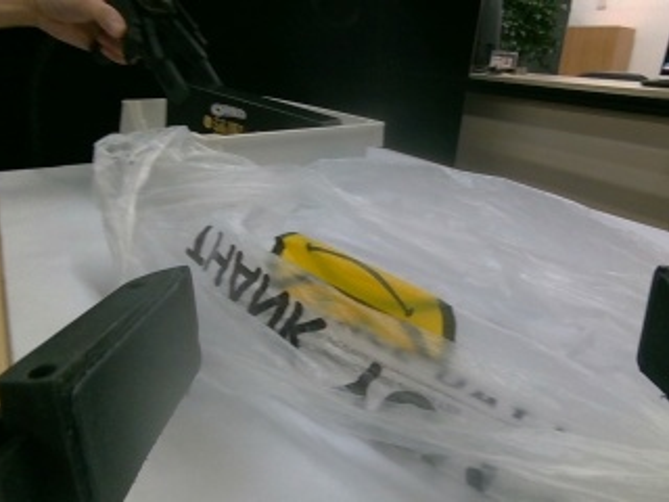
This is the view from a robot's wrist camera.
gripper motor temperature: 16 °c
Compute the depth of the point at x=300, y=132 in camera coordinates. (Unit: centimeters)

41.7

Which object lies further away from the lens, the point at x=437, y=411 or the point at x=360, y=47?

point at x=360, y=47

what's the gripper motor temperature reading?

the gripper motor is reading 16 °c.

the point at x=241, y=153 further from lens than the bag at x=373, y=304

Yes

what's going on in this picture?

a see-through bag with a yellow smile design and dark lettering lies on a white table between two dark gripper fingers, with a hand holding something black in the background.

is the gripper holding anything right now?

doesn't look like it, the fingers are open

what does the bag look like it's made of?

thin, clear plastic

